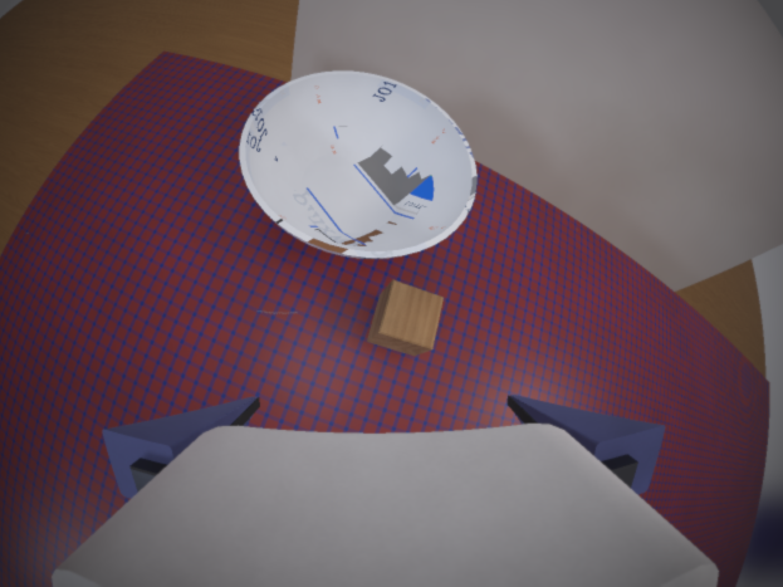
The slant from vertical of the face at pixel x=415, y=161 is 41°.
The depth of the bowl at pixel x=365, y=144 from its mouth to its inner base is 49mm.
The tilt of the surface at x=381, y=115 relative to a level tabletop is 54°.
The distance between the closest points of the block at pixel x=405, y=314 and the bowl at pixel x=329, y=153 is 14mm.
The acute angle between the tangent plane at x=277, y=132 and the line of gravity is 35°.
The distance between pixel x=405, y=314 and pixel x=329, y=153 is 139mm.
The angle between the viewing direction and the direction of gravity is 23°.
